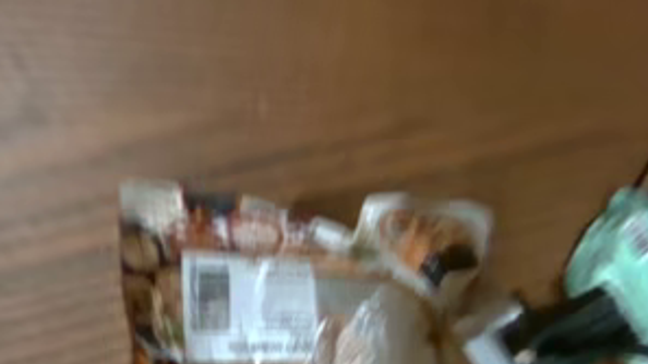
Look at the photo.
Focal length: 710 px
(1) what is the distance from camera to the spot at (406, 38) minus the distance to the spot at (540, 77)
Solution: -6.0 cm
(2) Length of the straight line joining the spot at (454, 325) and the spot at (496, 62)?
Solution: 14.8 cm
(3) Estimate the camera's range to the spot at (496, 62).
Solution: 39.5 cm
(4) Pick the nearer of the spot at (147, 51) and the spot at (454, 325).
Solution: the spot at (147, 51)
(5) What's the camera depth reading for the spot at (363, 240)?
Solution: 31.8 cm
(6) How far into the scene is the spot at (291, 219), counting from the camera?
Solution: 30.7 cm
